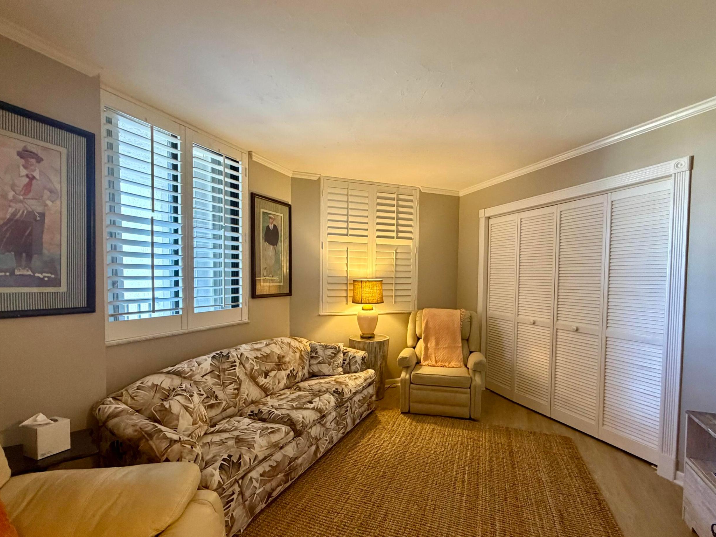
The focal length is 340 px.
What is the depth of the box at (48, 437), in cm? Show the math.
Endpoints: (22, 437), (70, 437)
Physical size ≈ 21.8 cm
Size in pixels = 70 - 22 = 48 px
Distance = focal length · physical size / size in pixels = 340 · 21.8 / 48 = 154.4 cm
